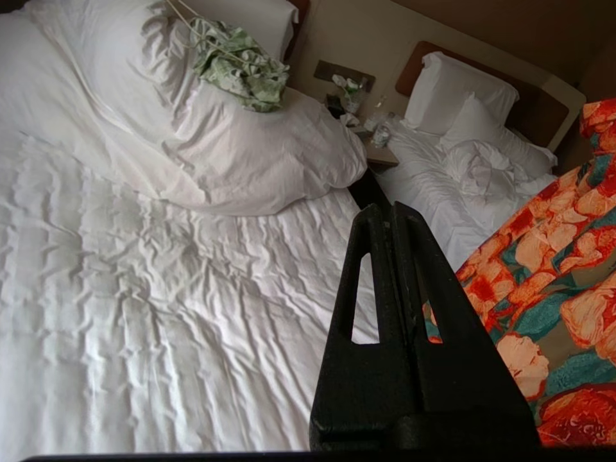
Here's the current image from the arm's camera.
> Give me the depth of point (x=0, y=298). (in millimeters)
792 mm.
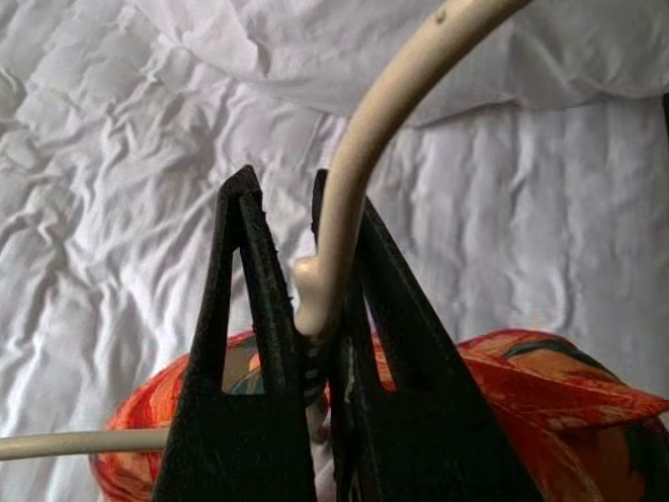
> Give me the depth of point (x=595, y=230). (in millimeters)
838 mm.
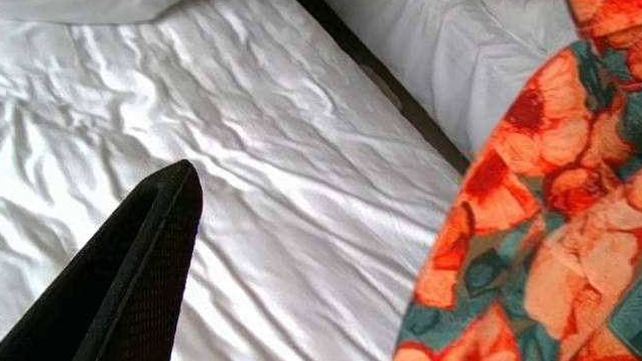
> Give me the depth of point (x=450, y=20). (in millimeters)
1624 mm.
